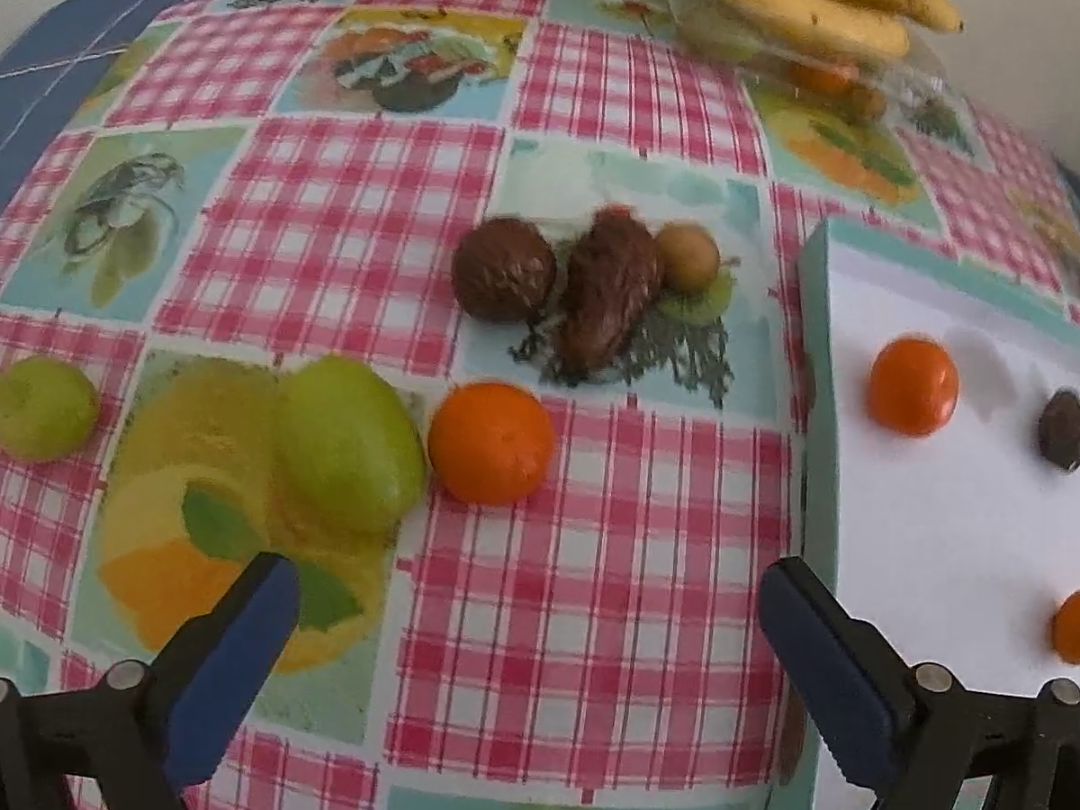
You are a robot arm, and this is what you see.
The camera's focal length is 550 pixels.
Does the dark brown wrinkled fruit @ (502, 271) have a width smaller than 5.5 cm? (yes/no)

Yes

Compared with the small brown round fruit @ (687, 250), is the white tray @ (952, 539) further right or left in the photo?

right

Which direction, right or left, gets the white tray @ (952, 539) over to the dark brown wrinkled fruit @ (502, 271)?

left

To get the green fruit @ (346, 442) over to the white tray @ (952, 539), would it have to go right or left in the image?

right

